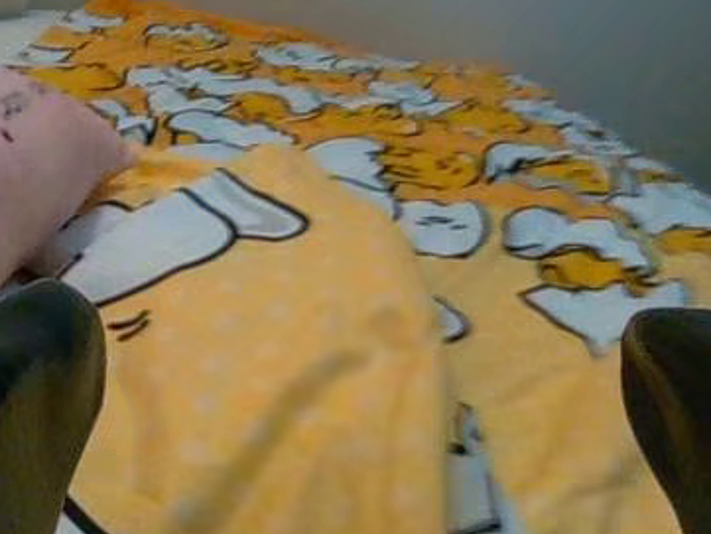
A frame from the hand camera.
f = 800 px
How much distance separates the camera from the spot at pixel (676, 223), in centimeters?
74.2 cm
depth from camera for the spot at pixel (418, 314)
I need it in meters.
0.376 m
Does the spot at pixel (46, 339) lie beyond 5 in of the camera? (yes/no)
no
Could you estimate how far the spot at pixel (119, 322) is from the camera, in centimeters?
38.3 cm
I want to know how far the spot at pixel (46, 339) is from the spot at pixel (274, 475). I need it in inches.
9.3 in
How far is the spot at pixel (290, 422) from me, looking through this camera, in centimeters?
32.3 cm
